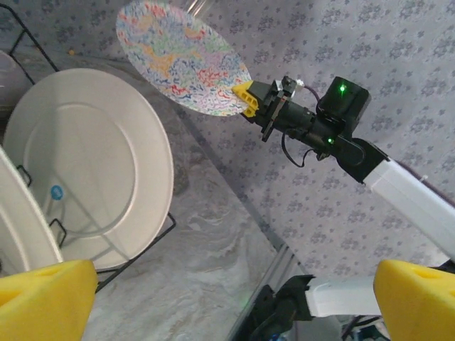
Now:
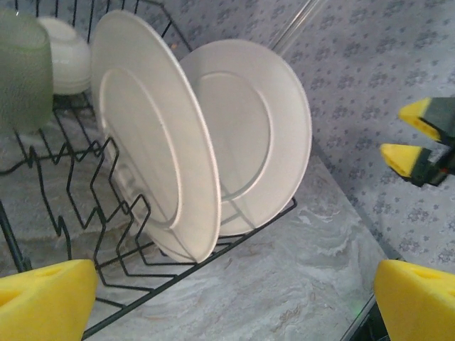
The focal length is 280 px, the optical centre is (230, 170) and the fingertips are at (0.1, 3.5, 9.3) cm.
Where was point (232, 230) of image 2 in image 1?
[107, 263]
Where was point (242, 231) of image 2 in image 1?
[118, 263]
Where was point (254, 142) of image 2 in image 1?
[119, 177]
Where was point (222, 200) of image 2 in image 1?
[93, 235]
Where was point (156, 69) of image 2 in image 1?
out of view
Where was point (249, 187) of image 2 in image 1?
[120, 220]
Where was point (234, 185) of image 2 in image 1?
[104, 219]
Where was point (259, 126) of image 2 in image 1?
[123, 161]
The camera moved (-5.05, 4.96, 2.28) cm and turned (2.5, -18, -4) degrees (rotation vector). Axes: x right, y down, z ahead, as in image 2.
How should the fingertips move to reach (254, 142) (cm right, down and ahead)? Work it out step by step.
Same point in image 1: (119, 177)
Lens distortion: small
Without the rotation = (119, 177) rotated by (-2.5, 18, 4) degrees = (212, 184)
Disparity in x = 212 - 254 = -42 px
Pixels from centre = 212 - 230 = -18 px
Depth = (focal length * move right - pixels from centre * move ahead) / disparity = (280 * (-5.05) - (-18) * 2.28) / (-42) = (-1414 - (-41.04)) / (-42) = -1372.96 / (-42) = 32.7 cm
Right of the camera = (x - centre x) * depth / focal length = (254 - 230) * 32.7 / 280 = 2.8 cm
Down from the camera = (y - centre y) * depth / focal length = (142 - 170) * 32.7 / 280 = -3.3 cm
From the fingertips = (right, down, depth) - fingertips = (2.8, -3.3, 32.7) - (0.1, 3.5, 9.3) = (2.7, -6.8, 23.4) cm
Between the fingers? no
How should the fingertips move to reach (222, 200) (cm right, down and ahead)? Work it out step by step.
Same point in image 1: (93, 235)
Lens distortion: small
Without the rotation = (93, 235) rotated by (-2.5, 18, 4) degrees = (185, 235)
Disparity in x = 185 - 222 = -37 px
Pixels from centre = 185 - 230 = -45 px
Depth = (focal length * move right - pixels from centre * move ahead) / disparity = (280 * (-5.05) - (-45) * 2.28) / (-37) = (-1414 - (-102.6)) / (-37) = -1311.4 / (-37) = 35.4 cm
Right of the camera = (x - centre x) * depth / focal length = (222 - 230) * 35.4 / 280 = -1.0 cm
Down from the camera = (y - centre y) * depth / focal length = (200 - 170) * 35.4 / 280 = 3.8 cm
From the fingertips = (right, down, depth) - fingertips = (-1.0, 3.8, 35.4) - (0.1, 3.5, 9.3) = (-1.1, 0.3, 26.1) cm
Between the fingers? no
